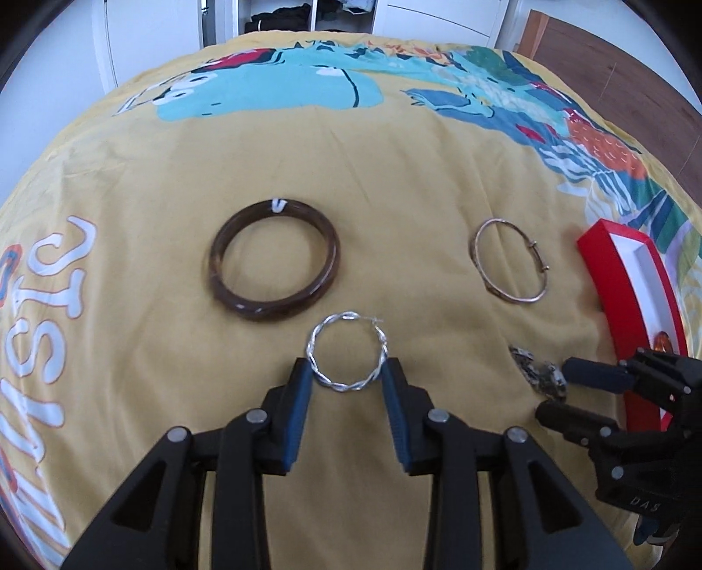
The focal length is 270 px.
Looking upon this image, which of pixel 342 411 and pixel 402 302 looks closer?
pixel 342 411

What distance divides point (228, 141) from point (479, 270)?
0.224m

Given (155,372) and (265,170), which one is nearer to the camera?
(155,372)

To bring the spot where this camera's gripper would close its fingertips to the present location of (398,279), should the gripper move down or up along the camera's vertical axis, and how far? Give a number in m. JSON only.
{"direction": "up", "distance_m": 0.044}

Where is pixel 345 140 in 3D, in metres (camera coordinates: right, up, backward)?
(-0.002, 0.131, -0.201)

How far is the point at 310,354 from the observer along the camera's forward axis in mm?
120

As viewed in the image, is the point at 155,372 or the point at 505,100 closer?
the point at 155,372

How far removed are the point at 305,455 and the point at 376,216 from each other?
13.8 cm

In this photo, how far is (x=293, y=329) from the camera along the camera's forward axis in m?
0.125

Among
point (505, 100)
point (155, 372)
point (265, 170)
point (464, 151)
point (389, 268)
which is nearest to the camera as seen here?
point (155, 372)

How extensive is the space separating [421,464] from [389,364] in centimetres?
4.9

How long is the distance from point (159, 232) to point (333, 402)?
150 millimetres

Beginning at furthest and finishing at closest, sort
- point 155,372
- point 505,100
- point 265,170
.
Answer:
point 505,100, point 265,170, point 155,372

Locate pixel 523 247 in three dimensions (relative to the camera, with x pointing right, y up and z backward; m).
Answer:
(0.136, 0.037, -0.175)

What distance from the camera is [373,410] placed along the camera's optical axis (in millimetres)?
111

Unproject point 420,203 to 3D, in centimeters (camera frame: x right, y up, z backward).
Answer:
(5.1, 6.5, -17.6)

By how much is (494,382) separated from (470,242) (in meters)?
0.095

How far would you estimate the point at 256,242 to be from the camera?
0.479ft

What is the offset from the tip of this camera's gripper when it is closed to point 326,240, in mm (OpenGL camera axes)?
(-12, 65, -17)

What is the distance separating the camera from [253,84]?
0.274m

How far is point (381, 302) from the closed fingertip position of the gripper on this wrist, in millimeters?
36

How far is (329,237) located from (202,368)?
3.73 inches

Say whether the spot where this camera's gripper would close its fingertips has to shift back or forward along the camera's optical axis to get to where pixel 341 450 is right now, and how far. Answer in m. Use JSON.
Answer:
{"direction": "back", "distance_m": 0.031}

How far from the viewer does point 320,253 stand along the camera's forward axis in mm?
146

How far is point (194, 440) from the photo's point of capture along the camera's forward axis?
2.66 inches

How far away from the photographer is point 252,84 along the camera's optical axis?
0.275m

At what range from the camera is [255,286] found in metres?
0.133
